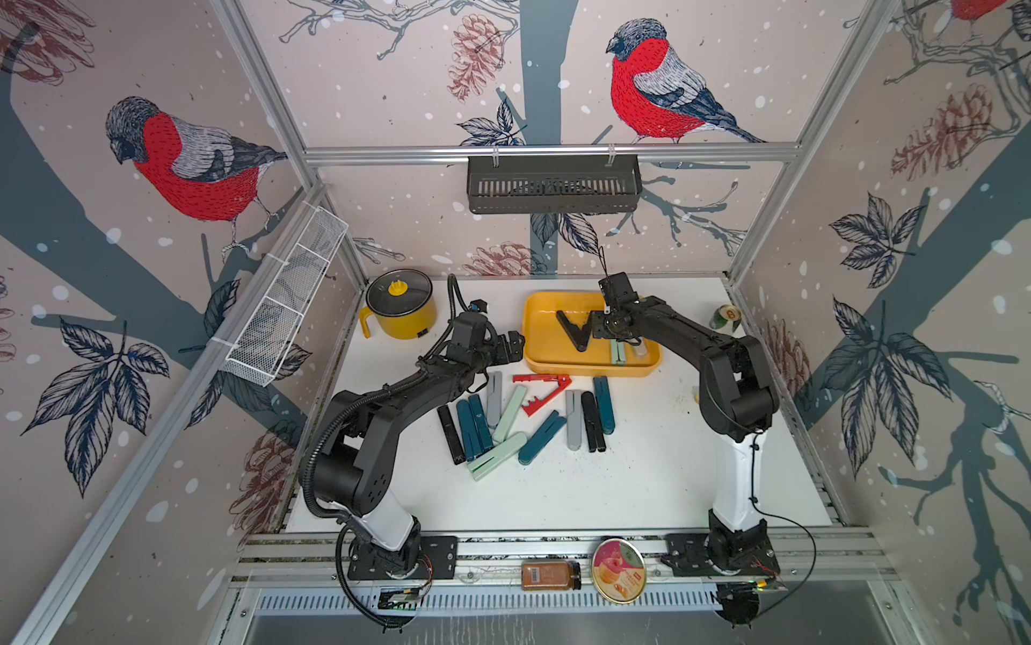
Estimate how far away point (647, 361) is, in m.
1.023
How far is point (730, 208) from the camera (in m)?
1.086
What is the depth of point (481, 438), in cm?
87.7
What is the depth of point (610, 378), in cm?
99.0
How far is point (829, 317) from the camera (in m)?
0.830
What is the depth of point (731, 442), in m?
0.574
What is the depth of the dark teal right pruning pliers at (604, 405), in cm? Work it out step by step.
Real span ≈ 14.1 cm
Opposite edges: (599, 376), (609, 434)
Span in the image = √((609 - 599)² + (434 - 376)²) = 59 px
Focal length ≈ 390 px
Depth = focal length · real span / span in the image = 390 · 14.1 / 59 = 93.2 cm
